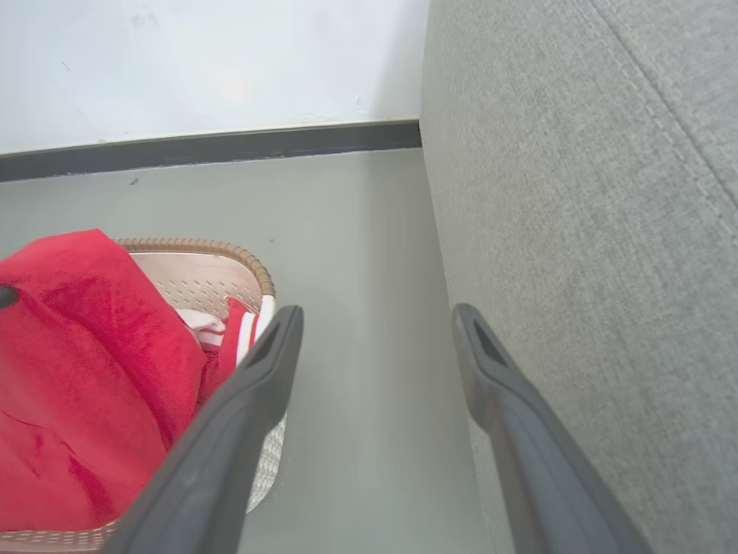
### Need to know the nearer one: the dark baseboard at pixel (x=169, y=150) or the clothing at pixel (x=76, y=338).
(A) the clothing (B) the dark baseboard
(A)

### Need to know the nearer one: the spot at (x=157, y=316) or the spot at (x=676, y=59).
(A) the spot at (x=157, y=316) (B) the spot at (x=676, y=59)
(B)

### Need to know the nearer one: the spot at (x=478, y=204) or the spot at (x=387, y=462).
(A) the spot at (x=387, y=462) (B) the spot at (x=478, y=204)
(B)

